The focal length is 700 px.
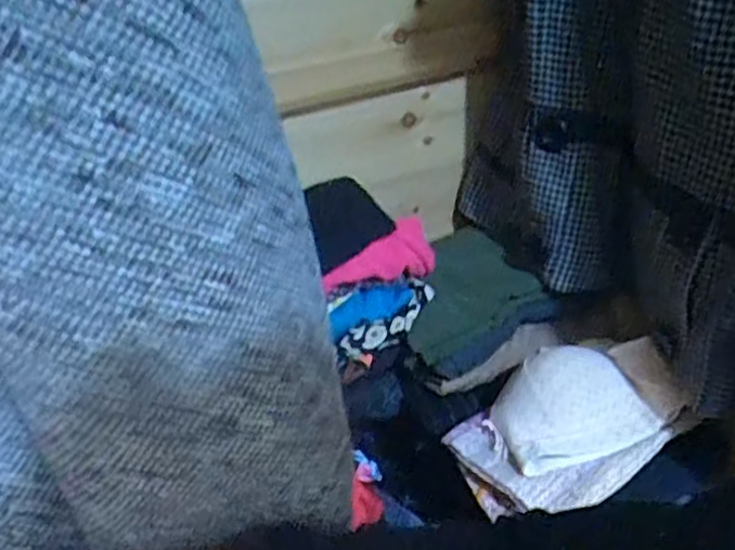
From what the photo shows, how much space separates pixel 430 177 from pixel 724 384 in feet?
1.399

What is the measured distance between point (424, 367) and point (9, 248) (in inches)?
23.43

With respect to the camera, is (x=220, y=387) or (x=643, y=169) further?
(x=643, y=169)

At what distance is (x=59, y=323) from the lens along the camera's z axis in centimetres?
25.0

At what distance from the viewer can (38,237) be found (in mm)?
235

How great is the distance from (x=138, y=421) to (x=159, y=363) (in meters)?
0.027

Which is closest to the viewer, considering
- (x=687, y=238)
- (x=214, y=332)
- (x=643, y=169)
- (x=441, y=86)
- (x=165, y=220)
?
(x=165, y=220)

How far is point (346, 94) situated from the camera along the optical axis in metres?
0.886

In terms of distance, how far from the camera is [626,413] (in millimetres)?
709

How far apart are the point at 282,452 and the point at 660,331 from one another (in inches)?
19.57

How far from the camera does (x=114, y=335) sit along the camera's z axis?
0.261m

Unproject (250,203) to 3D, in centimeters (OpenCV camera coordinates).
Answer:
(-4.7, -2.9, 28.5)

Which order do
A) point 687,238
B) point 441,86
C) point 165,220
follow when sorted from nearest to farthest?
point 165,220 → point 687,238 → point 441,86

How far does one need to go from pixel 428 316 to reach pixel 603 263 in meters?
0.213

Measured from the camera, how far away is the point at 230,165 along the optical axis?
0.271m

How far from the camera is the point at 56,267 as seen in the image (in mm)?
242

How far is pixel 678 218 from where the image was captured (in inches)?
24.67

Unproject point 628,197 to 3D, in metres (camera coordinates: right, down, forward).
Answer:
(0.277, -0.082, 0.747)

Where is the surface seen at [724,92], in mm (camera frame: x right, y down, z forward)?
(284, -145, 559)

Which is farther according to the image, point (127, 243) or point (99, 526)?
point (99, 526)

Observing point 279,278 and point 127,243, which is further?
point 279,278

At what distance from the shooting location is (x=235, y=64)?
266mm

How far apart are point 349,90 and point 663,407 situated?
51.3cm
